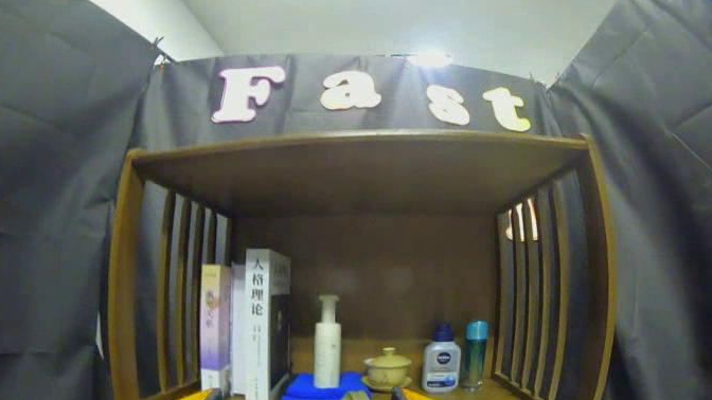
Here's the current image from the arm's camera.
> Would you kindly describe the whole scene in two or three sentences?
A brown wooden shelf unit with slatted sides stands in front of dark hanging fabric. Books are upright on the left, with a white pump bottle, a blue cloth, a lidded cup and two more bottles further right. Large decorative letters are fixed to the fabric above the shelf, and a bright light shines near the ceiling.
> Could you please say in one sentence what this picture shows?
It shows a wooden shelf holding books, bottles and a small lidded cup, with dark fabric hung around it.
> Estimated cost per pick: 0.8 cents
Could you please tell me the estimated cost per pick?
0.8 cents
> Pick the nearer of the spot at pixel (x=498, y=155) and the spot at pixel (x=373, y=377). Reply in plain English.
Of the spot at pixel (x=498, y=155) and the spot at pixel (x=373, y=377), the shallower in depth is the spot at pixel (x=498, y=155).
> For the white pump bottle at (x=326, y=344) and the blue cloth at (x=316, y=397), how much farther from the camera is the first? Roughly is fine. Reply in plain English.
The depth offset of the white pump bottle at (x=326, y=344) relative to the blue cloth at (x=316, y=397) is 11 centimeters.
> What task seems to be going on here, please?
Possibly handling items on a shelf
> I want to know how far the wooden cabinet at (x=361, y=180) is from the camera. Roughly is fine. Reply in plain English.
Seen from the camera, the wooden cabinet at (x=361, y=180) lies at a depth of 49 centimeters.
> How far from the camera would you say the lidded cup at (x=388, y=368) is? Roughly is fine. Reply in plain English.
Looking through the camera, the lidded cup at (x=388, y=368) is about 49 centimeters away.
